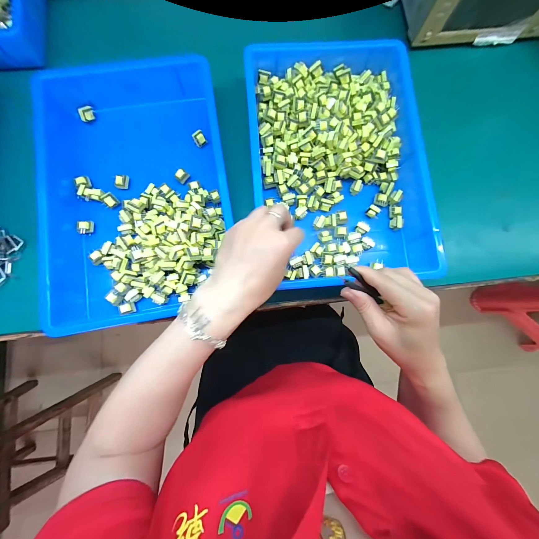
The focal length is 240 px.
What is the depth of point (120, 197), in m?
0.321
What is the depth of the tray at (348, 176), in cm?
37.0
